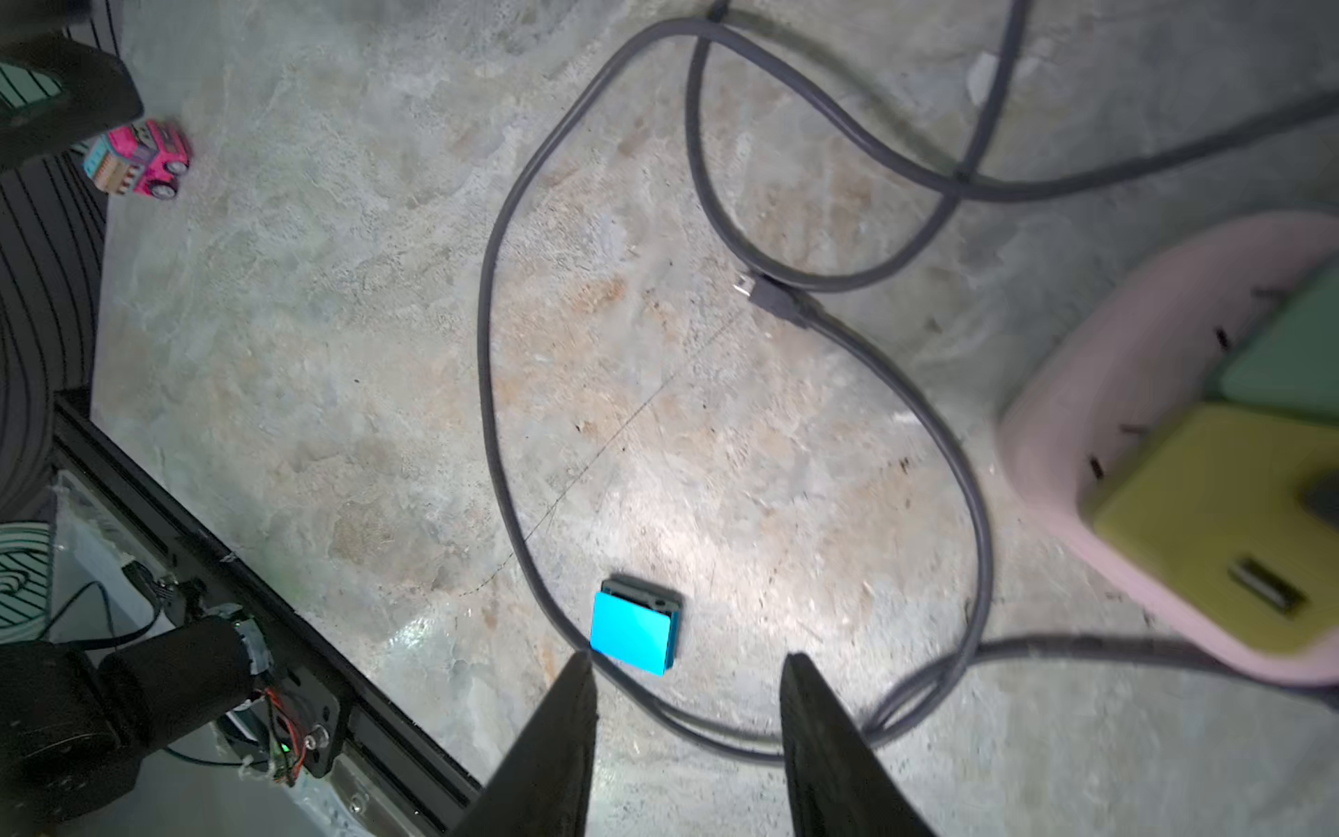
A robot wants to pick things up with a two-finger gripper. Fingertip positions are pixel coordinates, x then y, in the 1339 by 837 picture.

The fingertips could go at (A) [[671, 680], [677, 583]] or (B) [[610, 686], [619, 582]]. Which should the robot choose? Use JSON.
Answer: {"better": "A", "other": "blocked"}

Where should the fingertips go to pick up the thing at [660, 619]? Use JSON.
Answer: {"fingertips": [[634, 672], [645, 566]]}

